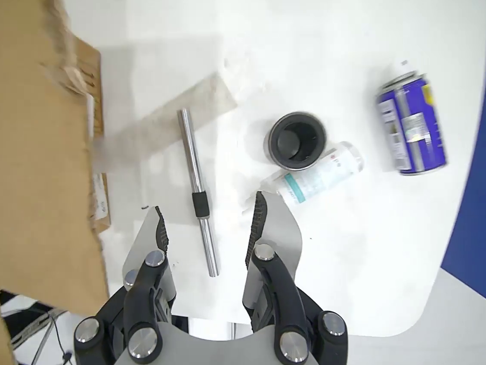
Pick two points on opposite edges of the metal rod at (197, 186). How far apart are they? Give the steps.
Actual size ≈ 23.5 cm
Edges: (184, 109), (213, 276)
Size in the image = √((213 − 184)² + (276 − 109)²) = 169 px
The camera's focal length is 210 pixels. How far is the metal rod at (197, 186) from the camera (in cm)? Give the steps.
Depth = focal length × actual size / size in the image = 210 × 23.5 / 169 = 29.2 cm
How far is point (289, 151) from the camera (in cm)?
23.8
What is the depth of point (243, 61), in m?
0.244
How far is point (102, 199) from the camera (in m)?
0.299
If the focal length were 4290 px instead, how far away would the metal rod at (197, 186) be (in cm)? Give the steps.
Depth = focal length × actual size / size in the image = 4290 × 23.5 / 169 = 596.5 cm
